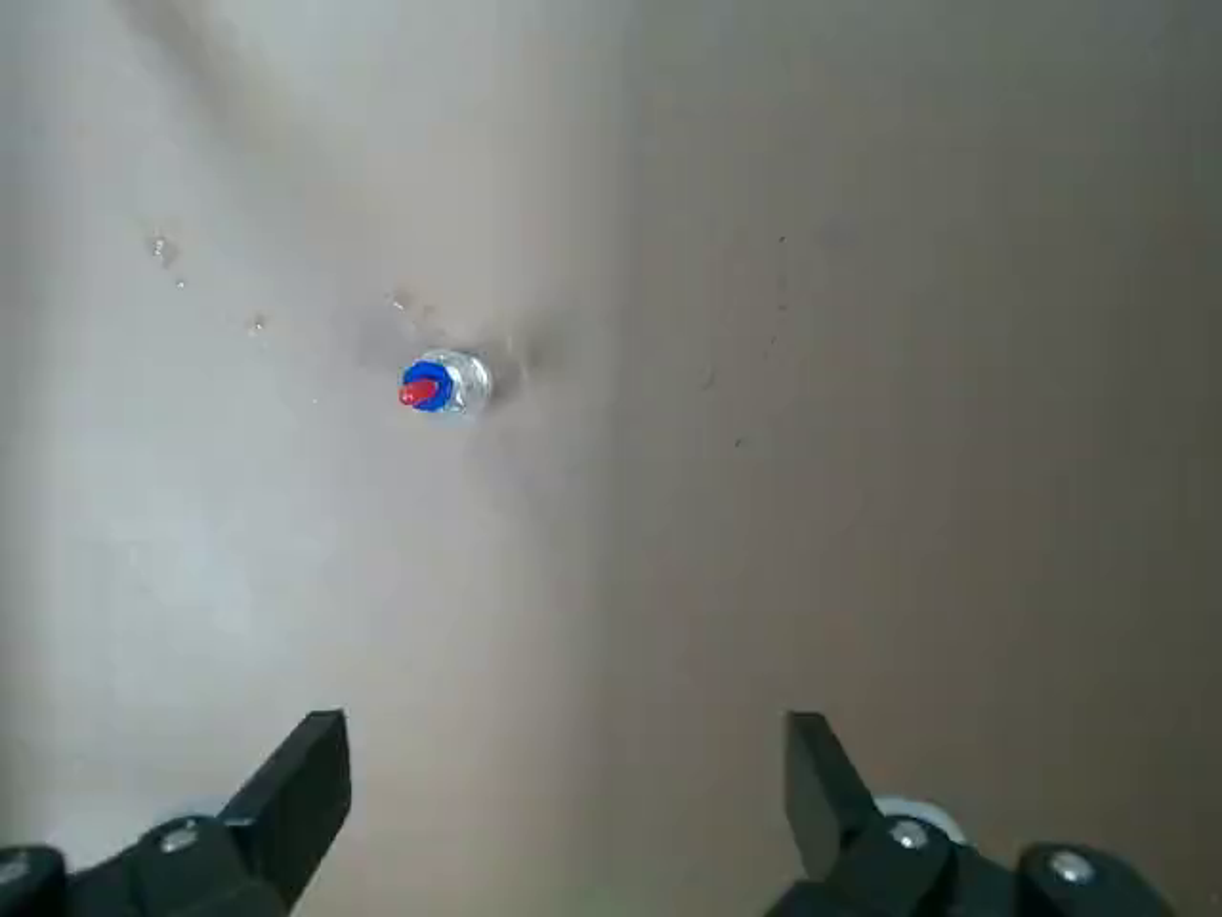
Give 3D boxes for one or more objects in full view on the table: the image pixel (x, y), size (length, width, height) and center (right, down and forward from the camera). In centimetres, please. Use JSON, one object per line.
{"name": "small clear plastic bottle", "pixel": [440, 381], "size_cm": [4.6, 4.6, 10.9], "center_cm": [-12.2, -6.0, 57.2]}

